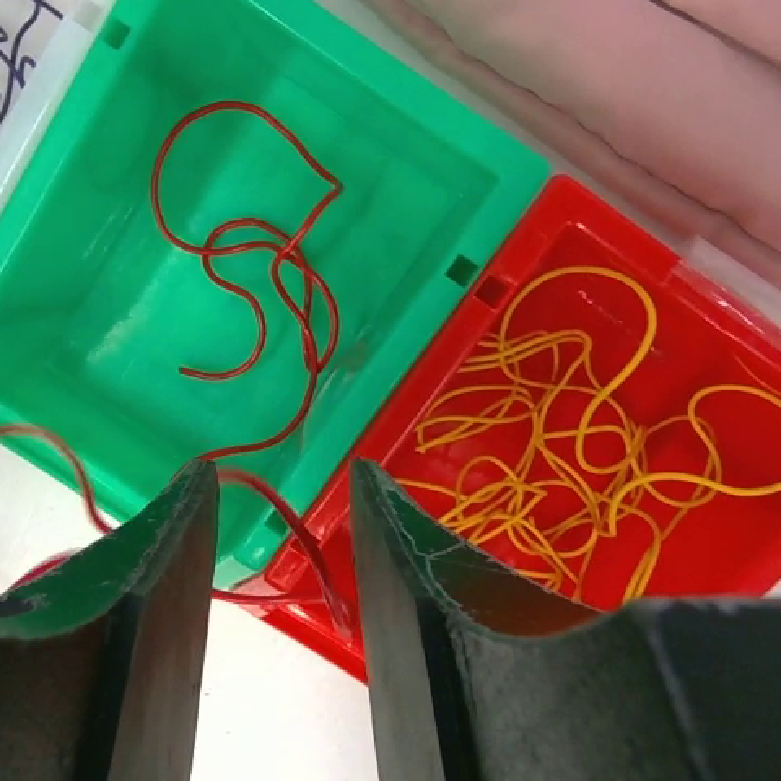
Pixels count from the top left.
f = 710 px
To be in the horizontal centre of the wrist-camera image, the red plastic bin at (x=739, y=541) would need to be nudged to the left.
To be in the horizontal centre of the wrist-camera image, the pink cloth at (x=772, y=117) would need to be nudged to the left.
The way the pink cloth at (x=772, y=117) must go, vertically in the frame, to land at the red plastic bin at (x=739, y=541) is down.
